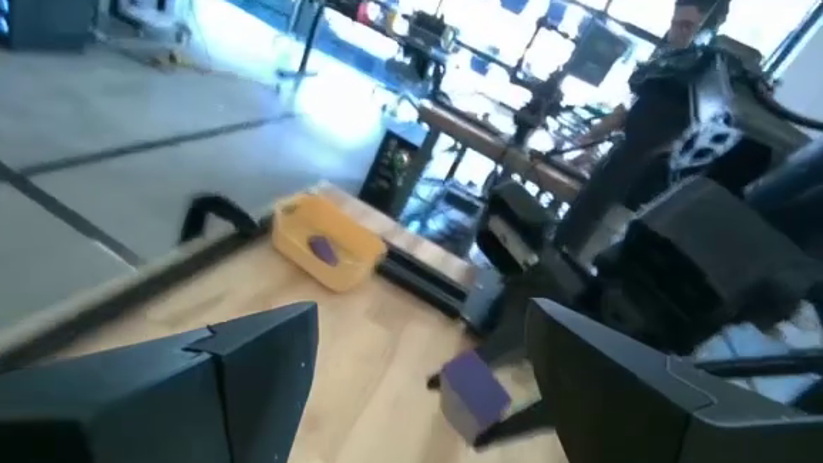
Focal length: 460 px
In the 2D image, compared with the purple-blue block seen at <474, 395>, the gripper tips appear higher.
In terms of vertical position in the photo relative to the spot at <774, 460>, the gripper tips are further up.
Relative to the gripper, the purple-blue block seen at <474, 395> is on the right.
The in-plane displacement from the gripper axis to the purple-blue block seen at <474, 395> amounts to 0.031 m to the right and 0.076 m down.
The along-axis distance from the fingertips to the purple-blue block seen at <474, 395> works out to 0.069 m.
